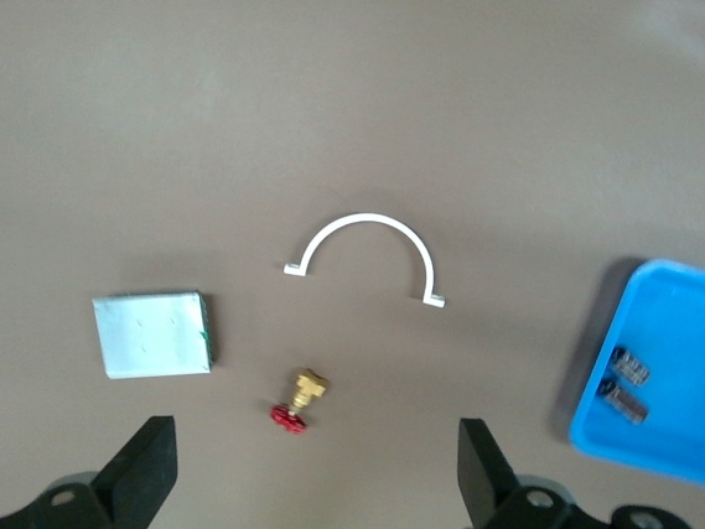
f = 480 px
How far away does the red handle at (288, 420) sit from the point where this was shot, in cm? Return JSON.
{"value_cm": 60.4}

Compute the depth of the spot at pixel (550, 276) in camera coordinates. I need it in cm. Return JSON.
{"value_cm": 60.4}

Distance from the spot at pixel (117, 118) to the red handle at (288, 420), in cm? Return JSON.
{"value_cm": 42.2}

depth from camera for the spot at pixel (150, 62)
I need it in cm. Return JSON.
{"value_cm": 55.2}

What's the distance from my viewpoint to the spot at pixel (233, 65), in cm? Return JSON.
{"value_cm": 55.4}

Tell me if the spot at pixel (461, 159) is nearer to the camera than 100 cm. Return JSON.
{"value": true}

